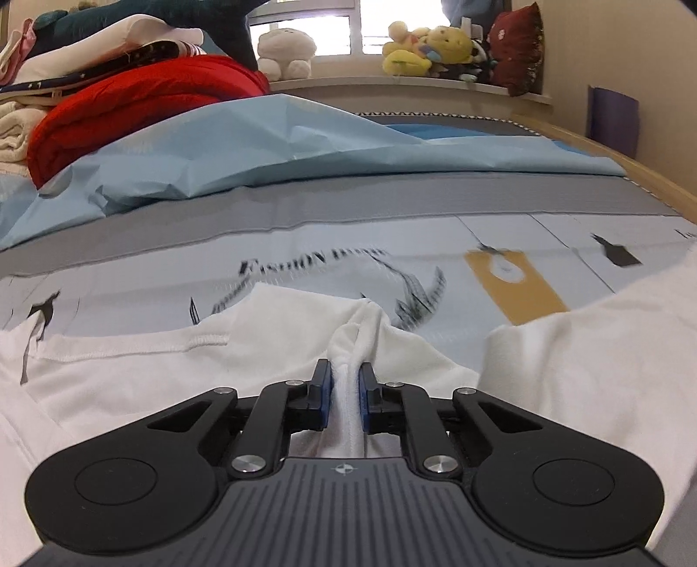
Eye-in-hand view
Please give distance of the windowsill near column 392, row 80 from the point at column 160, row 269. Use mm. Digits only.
954
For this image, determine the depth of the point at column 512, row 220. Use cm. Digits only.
30
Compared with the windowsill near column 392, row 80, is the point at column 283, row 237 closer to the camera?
yes
